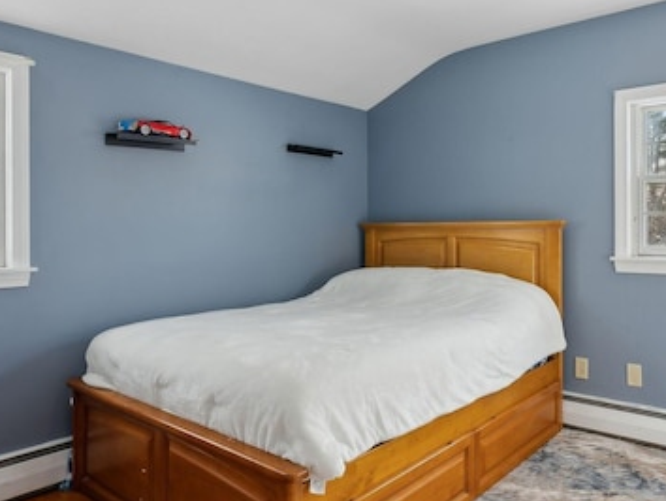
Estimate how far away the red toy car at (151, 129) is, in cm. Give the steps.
Endpoints: (117, 124), (192, 132)
Real span: about 38.6 cm
Span in the image = sqrt((192 - 117)^2 + (132 - 124)^2) = 75 px
Focal length: about 560 px
Depth = focal length * real span / span in the image = 560 * 38.6 / 75 = 288.2 cm
